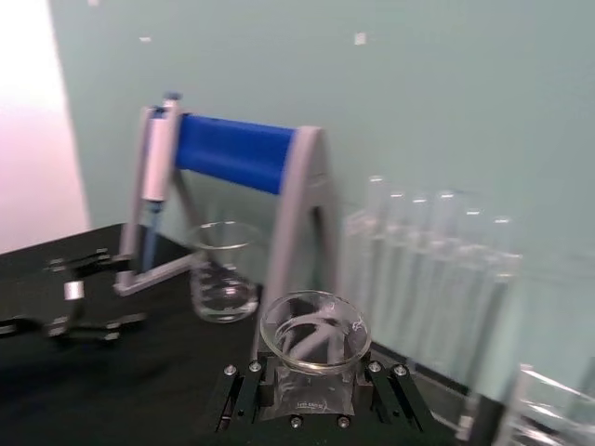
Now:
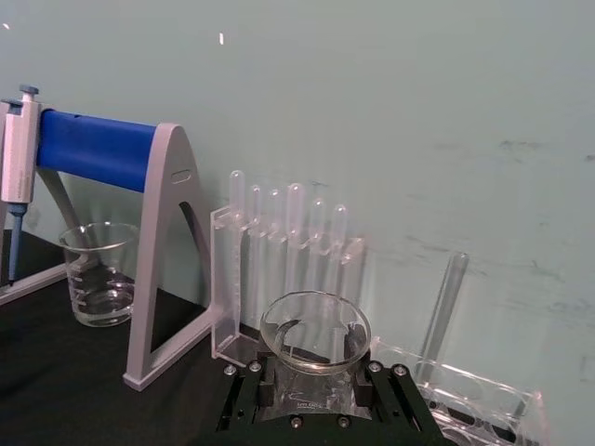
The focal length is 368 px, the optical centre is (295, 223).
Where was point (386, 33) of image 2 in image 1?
[572, 21]
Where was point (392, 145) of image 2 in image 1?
[565, 150]
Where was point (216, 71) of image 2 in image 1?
[352, 72]
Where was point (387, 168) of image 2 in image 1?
[554, 177]
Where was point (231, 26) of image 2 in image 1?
[373, 25]
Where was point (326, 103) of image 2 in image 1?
[481, 104]
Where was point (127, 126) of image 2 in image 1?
[266, 129]
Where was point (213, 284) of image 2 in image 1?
[340, 292]
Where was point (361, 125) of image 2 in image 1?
[524, 128]
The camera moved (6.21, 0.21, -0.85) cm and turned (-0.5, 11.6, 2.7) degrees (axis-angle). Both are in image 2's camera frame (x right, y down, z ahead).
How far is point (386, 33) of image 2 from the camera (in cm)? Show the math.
Match in image 1: (572, 21)
Lens distortion: small
Corrected for the turn = (572, 21) rotated by (0.5, -11.6, -2.7) degrees = (462, 30)
Disparity in x = 462 - 386 = 76 px
Pixels from centre = 462 - 295 = 167 px
Depth = (focal length * move right - pixels from centre * move ahead) / disparity = (368 * 6.21 - 167 * (-0.85)) / 76 = (2285.28 - (-141.95)) / 76 = 2427.23 / 76 = 31.9 cm
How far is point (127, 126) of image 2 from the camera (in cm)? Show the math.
Match in image 1: (266, 129)
Lens distortion: small
Corrected for the turn = (266, 129) rotated by (0.5, -11.6, -2.7) degrees = (184, 125)
Disparity in x = 184 - 127 = 57 px
Pixels from centre = 184 - 295 = -111 px
Depth = (focal length * move right - pixels from centre * move ahead) / disparity = (368 * 6.21 - (-111) * (-0.85)) / 57 = (2285.28 - 94.35) / 57 = 2190.93 / 57 = 38.4 cm
